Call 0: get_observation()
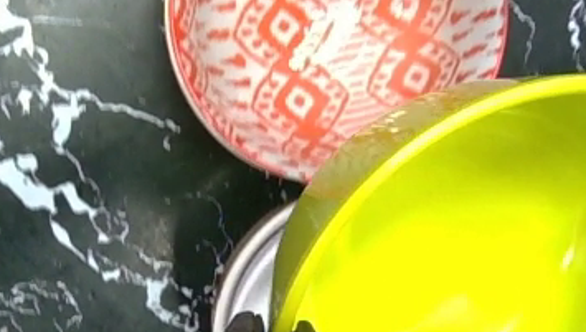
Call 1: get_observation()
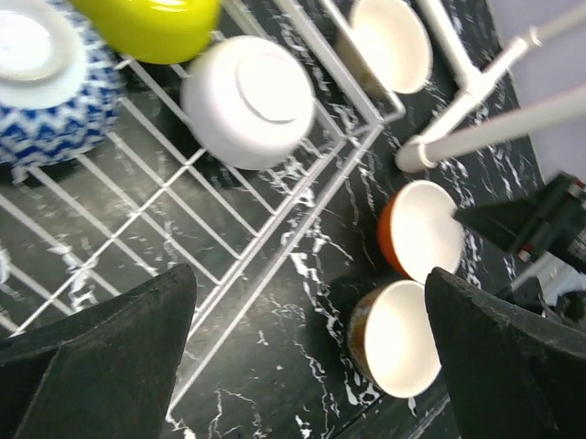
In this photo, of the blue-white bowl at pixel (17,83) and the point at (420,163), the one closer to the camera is the blue-white bowl at pixel (17,83).
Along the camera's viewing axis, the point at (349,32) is 40.5 centimeters out.
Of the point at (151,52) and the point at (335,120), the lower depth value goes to the point at (151,52).
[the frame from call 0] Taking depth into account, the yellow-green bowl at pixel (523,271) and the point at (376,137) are 7.4 centimeters apart.
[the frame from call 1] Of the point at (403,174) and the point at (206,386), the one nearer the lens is the point at (206,386).
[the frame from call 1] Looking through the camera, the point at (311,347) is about 40.6 centimeters away.
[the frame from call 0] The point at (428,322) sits 18.7 centimeters from the camera.
